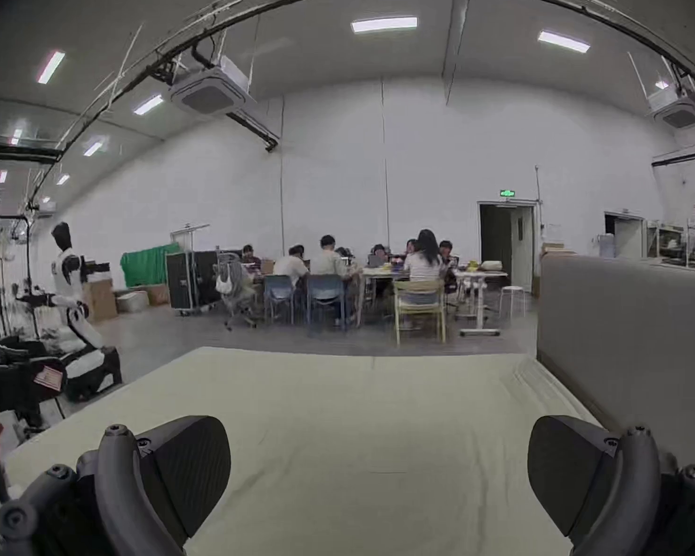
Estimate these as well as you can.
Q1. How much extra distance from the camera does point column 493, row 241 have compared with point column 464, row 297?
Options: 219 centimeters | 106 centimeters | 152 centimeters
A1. 152 centimeters

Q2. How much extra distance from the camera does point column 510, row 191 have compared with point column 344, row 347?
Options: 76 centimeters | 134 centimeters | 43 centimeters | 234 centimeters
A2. 234 centimeters

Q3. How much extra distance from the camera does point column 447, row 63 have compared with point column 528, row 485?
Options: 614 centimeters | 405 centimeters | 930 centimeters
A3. 405 centimeters

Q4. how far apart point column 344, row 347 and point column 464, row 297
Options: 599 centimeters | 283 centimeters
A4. 283 centimeters

